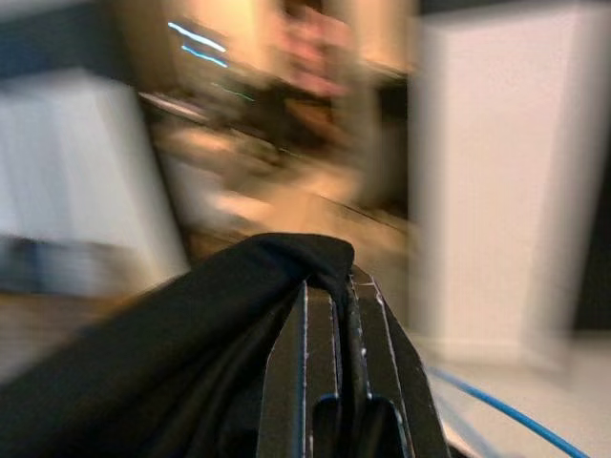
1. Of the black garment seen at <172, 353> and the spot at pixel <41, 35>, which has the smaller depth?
It looks like the black garment seen at <172, 353> is nearer.
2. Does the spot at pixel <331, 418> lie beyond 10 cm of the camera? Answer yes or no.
no
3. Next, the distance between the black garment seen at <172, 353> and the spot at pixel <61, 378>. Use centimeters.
It comes to 3.0 cm.
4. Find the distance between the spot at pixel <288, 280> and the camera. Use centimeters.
It's about 10.1 cm away.
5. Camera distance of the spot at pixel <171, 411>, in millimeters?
Around 96 mm.
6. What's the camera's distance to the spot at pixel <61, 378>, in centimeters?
Approximately 9.8 cm.
